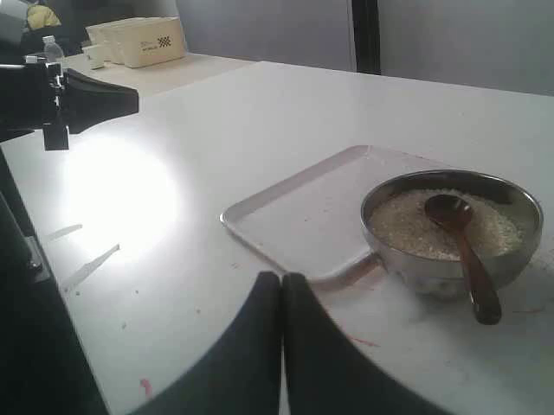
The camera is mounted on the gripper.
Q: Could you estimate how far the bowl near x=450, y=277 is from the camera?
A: 12.3 inches
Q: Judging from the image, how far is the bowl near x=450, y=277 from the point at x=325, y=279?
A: 4.7 inches
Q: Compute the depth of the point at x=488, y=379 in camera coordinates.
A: 11.6 inches
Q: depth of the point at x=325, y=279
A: 15.7 inches
